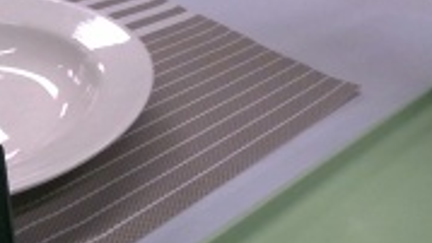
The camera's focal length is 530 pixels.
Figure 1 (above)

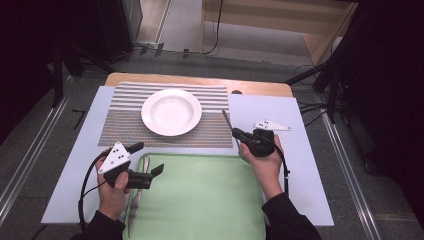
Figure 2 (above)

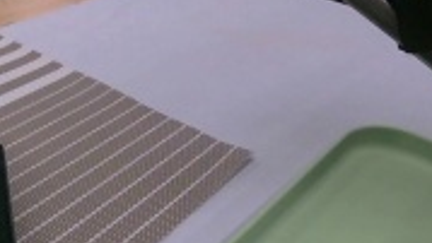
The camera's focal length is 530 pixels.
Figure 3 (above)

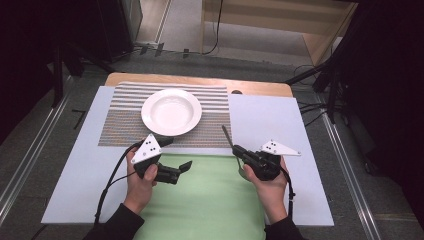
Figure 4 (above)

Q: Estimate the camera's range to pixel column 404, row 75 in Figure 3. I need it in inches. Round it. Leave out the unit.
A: 17
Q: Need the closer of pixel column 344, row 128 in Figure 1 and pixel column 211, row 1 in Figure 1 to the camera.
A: pixel column 344, row 128 in Figure 1
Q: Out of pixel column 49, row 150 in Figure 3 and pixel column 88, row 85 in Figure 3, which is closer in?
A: pixel column 49, row 150 in Figure 3
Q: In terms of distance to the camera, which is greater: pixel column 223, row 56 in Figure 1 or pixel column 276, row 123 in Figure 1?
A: pixel column 223, row 56 in Figure 1
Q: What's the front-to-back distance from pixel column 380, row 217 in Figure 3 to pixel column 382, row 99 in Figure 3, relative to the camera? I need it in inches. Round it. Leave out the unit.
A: 5
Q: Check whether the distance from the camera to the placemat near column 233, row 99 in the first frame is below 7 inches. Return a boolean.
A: false
